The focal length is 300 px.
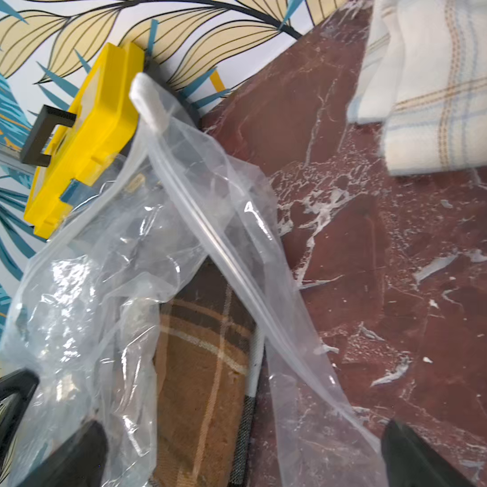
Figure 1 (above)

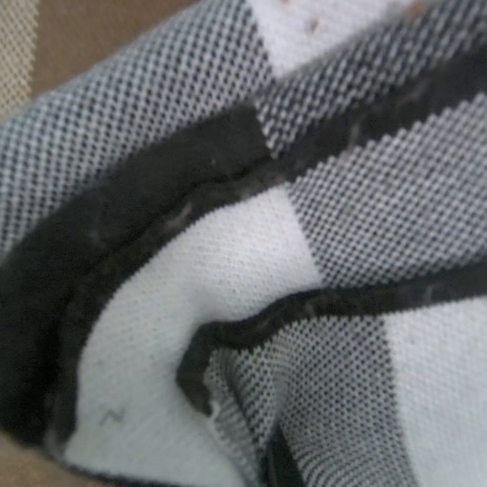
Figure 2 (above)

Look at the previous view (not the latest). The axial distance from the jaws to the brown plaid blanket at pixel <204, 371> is 168mm.
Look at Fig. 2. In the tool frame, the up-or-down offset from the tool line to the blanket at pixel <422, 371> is 31mm up.
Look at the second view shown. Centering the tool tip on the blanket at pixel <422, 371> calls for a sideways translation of 45mm right.
